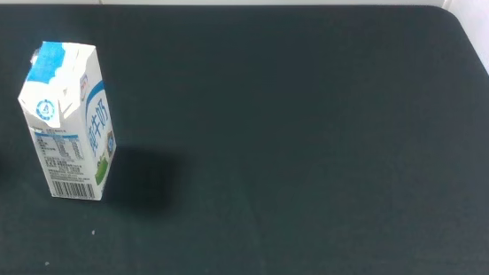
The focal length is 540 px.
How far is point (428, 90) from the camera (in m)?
0.56
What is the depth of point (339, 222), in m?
0.45
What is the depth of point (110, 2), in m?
0.64
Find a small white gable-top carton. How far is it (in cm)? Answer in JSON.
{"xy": [65, 121], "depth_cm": 37.8}
